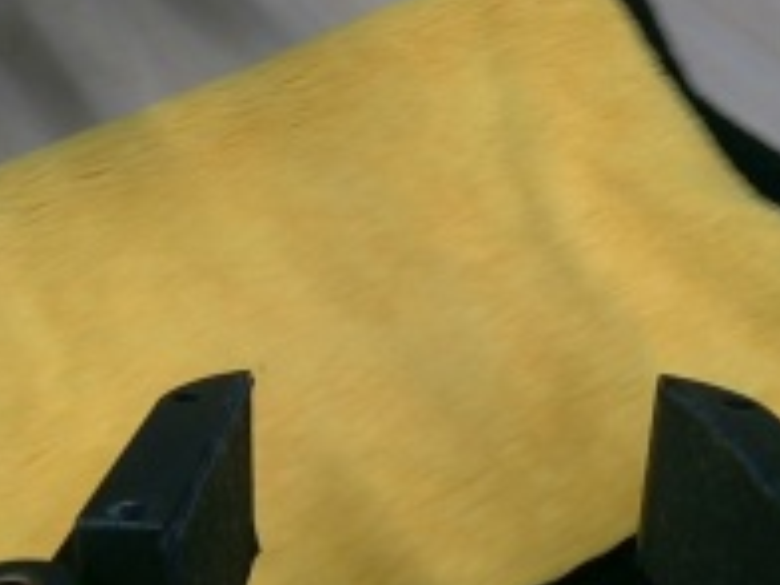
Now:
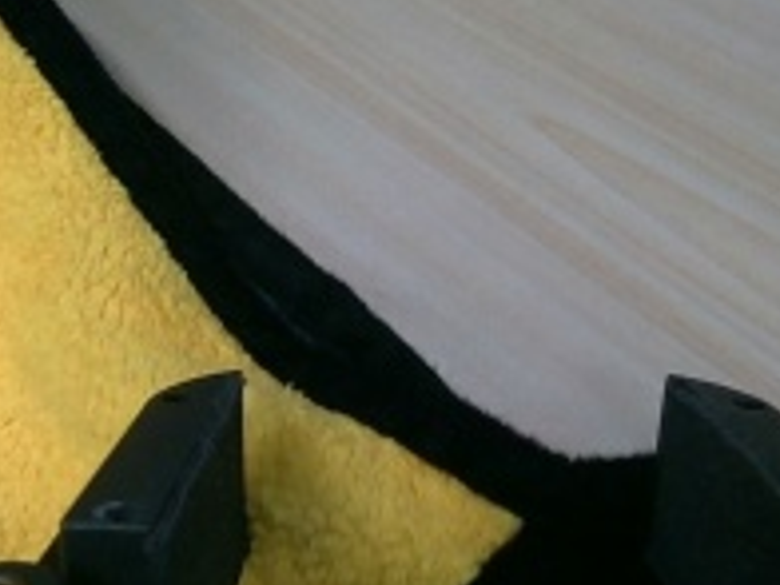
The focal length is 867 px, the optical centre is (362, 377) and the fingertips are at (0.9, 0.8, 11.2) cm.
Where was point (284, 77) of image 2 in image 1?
[731, 39]
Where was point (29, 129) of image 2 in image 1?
[607, 37]
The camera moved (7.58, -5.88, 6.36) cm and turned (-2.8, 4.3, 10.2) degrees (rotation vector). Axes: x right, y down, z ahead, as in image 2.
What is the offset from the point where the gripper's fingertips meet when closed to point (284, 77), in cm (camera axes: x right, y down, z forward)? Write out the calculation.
Same point in image 1: (731, 39)
Lens distortion: small
Without the rotation = (731, 39) rotated by (2.8, -4.3, -10.2) degrees = (596, -56)
Shift in x = 596 − 284 = 312 px
Pixels from centre = 596 − 362 = 234 px
Depth = (focal length × move right − pixels from centre × move ahead) ÷ shift = (867 × 7.58 − 234 × 6.36) ÷ 312 = (6571.86 − 1488.24) ÷ 312 = 5083.62 ÷ 312 = 16.3 cm
Right of the camera = (x − centre x) × depth ÷ focal length = (284 − 362) × 16.3 ÷ 867 = -1.5 cm
Down from the camera = (y − centre y) × depth ÷ focal length = (77 − 377) × 16.3 ÷ 867 = -5.6 cm
Offset = (right, down, depth) − fingertips = (-1.5, -5.6, 16.3) − (0.9, 0.8, 11.2) = (-2.4, -6.4, 5.1) cm
Is that point where the fingertips would close? no
